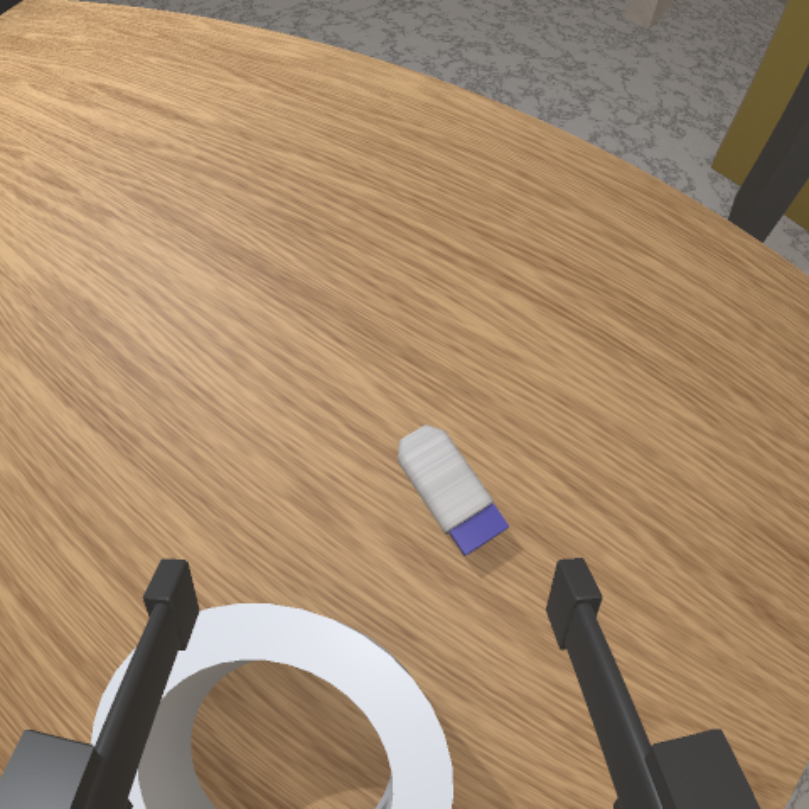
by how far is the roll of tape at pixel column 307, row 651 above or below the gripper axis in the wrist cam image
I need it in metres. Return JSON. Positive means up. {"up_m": -0.034}
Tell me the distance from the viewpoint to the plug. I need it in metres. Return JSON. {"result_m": 0.201}
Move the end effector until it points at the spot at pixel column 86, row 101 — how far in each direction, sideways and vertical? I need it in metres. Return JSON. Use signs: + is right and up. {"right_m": -0.228, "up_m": 0.176}
